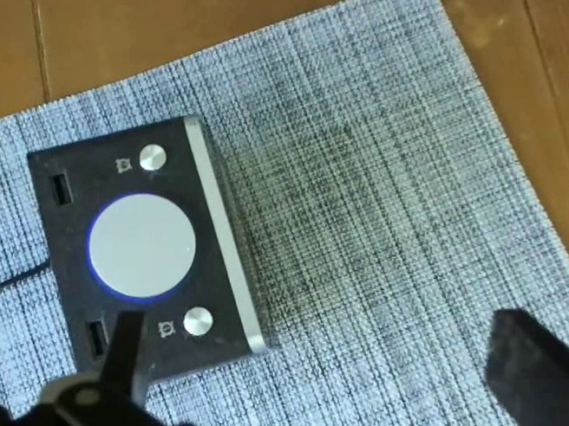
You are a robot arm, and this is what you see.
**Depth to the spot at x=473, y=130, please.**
about 34.4 centimetres

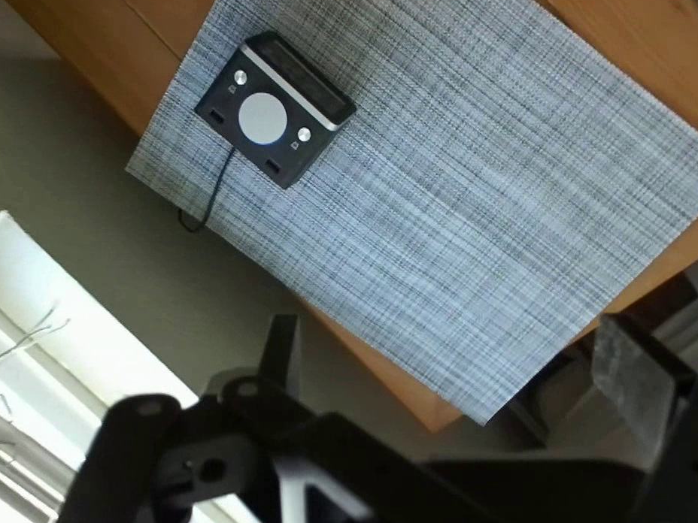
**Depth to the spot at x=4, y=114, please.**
about 52.2 centimetres

